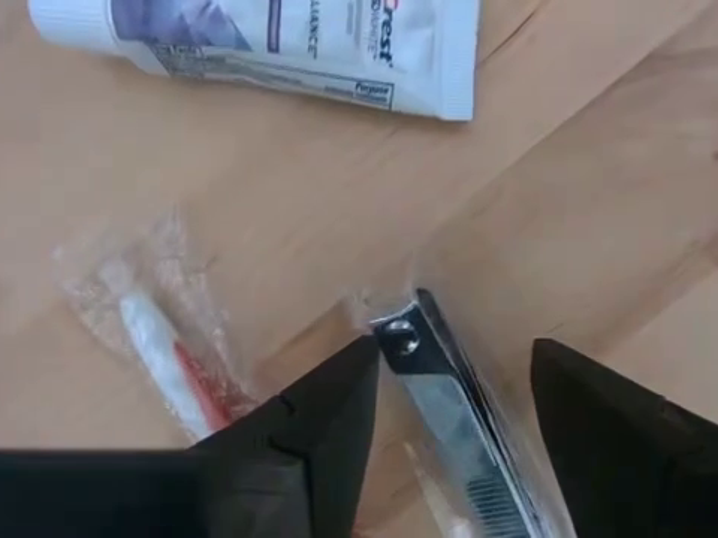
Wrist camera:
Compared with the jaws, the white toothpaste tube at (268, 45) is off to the left.
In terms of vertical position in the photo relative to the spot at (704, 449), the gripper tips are further up.
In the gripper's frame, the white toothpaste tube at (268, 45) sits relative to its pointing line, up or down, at 7 cm up.
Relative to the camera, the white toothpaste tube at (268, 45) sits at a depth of 11 cm.
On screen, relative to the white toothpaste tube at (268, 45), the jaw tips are lower.
